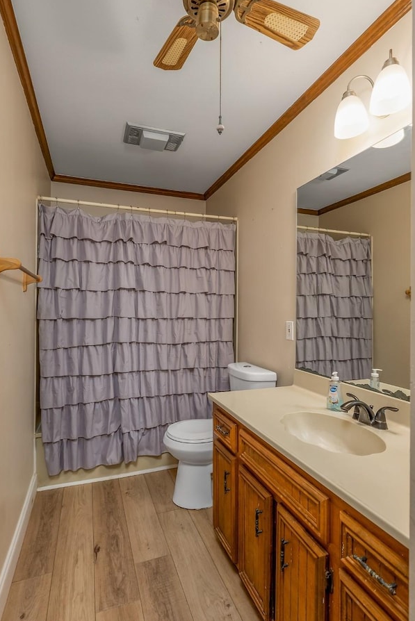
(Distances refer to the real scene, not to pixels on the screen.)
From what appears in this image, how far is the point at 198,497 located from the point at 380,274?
68.0 inches

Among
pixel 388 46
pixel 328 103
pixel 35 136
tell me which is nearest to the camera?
pixel 388 46

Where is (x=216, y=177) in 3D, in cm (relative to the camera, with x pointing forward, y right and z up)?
(303, 8, 123)

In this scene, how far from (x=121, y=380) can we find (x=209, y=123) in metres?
1.91

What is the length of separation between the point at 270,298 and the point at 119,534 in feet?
5.56

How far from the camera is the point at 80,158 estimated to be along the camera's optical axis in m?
2.66

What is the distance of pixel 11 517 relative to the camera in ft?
5.26

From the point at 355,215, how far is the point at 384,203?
0.18m

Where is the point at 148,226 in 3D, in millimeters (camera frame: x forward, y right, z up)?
(2544, -458, 649)

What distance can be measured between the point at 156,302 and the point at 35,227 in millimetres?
993

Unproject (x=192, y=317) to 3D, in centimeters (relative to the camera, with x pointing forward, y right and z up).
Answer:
(268, -12, -5)

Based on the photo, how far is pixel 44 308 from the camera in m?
2.30

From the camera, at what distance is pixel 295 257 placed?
78.3 inches

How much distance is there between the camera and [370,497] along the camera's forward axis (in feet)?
2.72

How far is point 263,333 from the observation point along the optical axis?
93.1 inches

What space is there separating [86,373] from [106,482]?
837 mm

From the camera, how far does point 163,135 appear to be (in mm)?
2293

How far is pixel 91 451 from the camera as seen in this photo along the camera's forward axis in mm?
2432

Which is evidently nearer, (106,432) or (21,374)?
(21,374)

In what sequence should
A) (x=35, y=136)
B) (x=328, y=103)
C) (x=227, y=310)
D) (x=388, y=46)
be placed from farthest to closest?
(x=227, y=310), (x=35, y=136), (x=328, y=103), (x=388, y=46)

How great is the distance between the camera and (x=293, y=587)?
1.07 meters

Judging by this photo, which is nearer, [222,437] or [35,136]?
[222,437]

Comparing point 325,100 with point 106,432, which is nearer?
point 325,100
